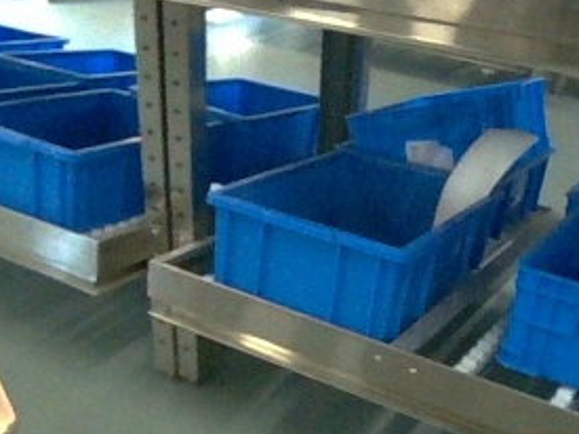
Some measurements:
Camera-to-pixel (x=135, y=150) range? Roughly is fine. about 1.6 m
From where this photo was taken, how far away is pixel (x=112, y=234)? Roughly is fine. about 1.5 m
Point to a shelf rail, then give the depth in m. (x=449, y=399), 1.2 m
